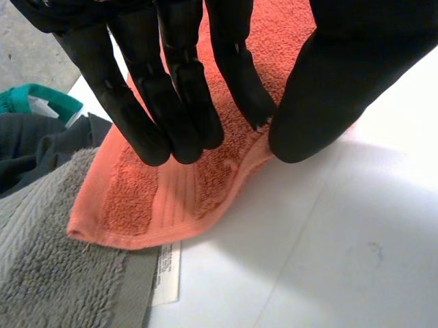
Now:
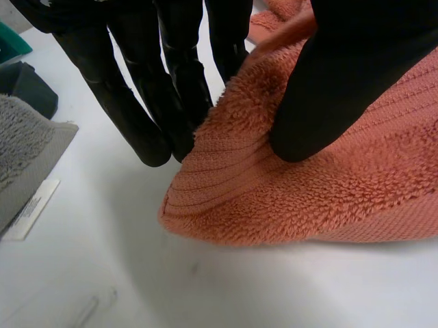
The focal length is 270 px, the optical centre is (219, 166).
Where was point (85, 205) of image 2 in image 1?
[229, 237]
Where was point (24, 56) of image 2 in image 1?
[79, 111]
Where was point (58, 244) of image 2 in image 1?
[224, 296]
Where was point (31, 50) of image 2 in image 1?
[81, 104]
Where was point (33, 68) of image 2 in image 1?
[96, 115]
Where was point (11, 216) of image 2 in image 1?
[151, 275]
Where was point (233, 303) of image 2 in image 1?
out of view
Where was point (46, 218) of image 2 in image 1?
[191, 266]
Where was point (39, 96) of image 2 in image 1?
hidden
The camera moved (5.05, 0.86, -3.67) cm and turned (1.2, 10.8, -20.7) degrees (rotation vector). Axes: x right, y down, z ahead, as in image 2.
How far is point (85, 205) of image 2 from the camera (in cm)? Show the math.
Match in image 1: (229, 237)
Lens distortion: small
Corrected for the turn = (229, 237) rotated by (-1.2, -10.8, 20.7) degrees = (151, 234)
Parallax in x = 151 − 85 = 66 px
Pixels from centre = 151 − 219 = -68 px
Depth = (focal length × move right − pixels from centre × move ahead) ÷ parallax = (270 × 5.05 − (-68) × (-3.67)) ÷ 66 = (1363.5 − 249.56) ÷ 66 = 1113.94 ÷ 66 = 16.9 cm
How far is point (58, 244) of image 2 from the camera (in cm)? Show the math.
Match in image 1: (224, 296)
Lens distortion: small
Corrected for the turn = (224, 296) rotated by (-1.2, -10.8, 20.7) degrees = (124, 291)
Parallax in x = 124 − 58 = 66 px
Pixels from centre = 124 − 219 = -95 px
Depth = (focal length × move right − pixels from centre × move ahead) ÷ parallax = (270 × 5.05 − (-95) × (-3.67)) ÷ 66 = (1363.5 − 348.65) ÷ 66 = 1014.85 ÷ 66 = 15.4 cm
